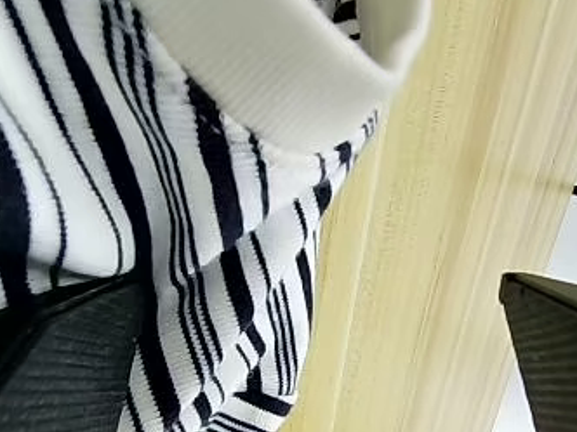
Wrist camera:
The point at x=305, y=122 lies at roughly 10.4 cm from the camera.
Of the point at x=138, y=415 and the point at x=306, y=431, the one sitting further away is the point at x=306, y=431.
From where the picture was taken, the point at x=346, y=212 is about 16.0 cm away.
